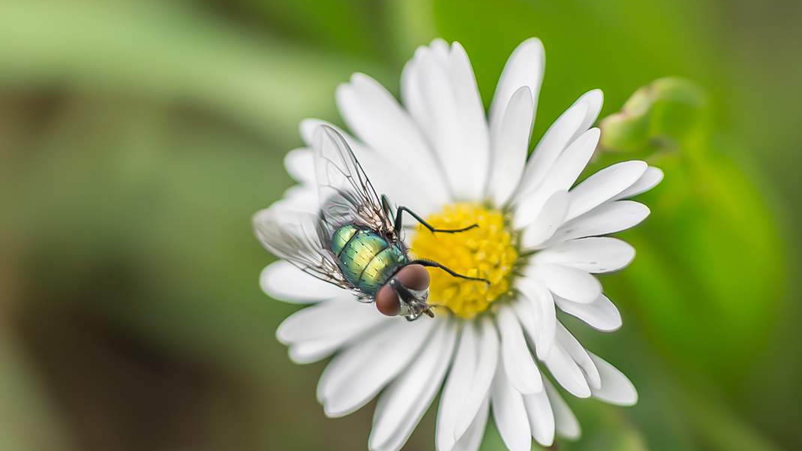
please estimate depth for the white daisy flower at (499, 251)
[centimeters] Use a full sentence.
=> The white daisy flower at (499, 251) lies at roughly 6.1 cm from the camera.
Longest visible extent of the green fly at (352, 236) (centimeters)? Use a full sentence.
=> Judging from the image, the green fly at (352, 236) is about 1.1 cm long.
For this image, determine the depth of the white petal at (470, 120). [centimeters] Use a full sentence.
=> Along the camera's viewing axis, the white petal at (470, 120) is 6.1 cm out.
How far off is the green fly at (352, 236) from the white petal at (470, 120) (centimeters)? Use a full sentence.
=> The white petal at (470, 120) and the green fly at (352, 236) sit about 1.0 cm from each other.
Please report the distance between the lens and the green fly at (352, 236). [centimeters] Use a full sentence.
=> Along the camera's viewing axis, the green fly at (352, 236) is 6.5 cm out.
